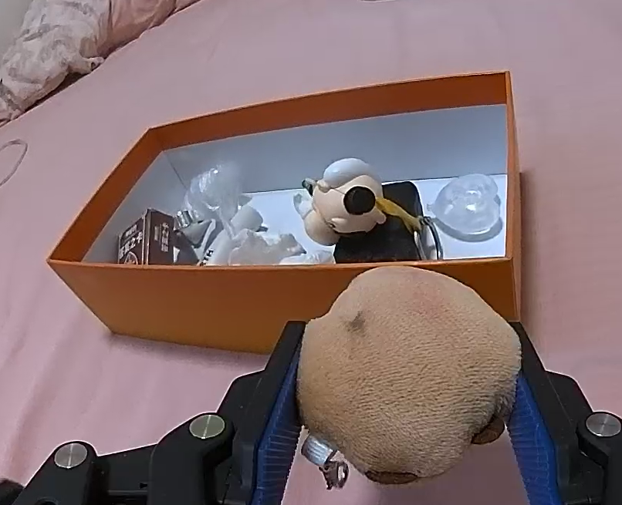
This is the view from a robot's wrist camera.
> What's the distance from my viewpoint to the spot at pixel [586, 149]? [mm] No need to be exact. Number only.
239
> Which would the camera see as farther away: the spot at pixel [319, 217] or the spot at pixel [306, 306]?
spot at pixel [319, 217]
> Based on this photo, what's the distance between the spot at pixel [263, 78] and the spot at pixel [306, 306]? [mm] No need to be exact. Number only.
372
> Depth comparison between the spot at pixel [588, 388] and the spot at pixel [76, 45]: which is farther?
spot at pixel [76, 45]
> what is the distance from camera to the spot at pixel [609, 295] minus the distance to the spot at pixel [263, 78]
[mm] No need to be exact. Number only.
-311
